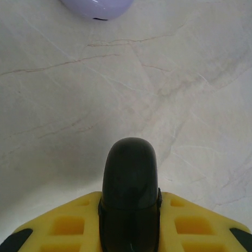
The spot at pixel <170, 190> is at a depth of 16 cm.
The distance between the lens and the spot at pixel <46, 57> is 10 cm.
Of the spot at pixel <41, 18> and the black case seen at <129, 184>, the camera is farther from the spot at pixel <41, 18>.
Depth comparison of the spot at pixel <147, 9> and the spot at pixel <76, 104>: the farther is the spot at pixel <147, 9>.
